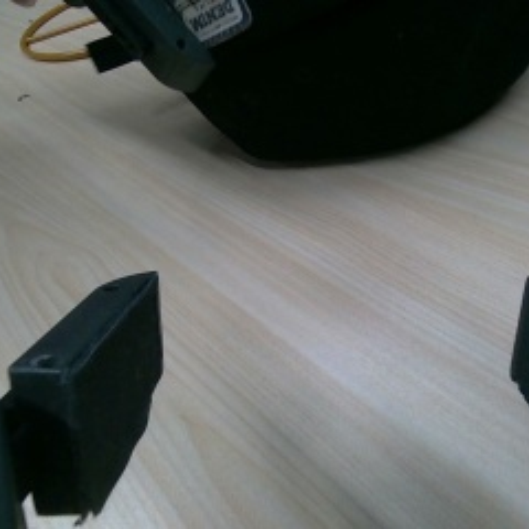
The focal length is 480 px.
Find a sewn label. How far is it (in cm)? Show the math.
Pixel: (221, 23)
Edges: (186, 23), (250, 23)
Size in pixels = 250 − 186 = 64 px
Real size ≈ 2.1 cm
Distance from the camera = focal length × real size / size in pixels = 480 × 2.1 / 64 = 15.8 cm
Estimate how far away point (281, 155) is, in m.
0.220
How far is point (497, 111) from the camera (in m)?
0.221
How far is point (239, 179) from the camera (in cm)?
22.5
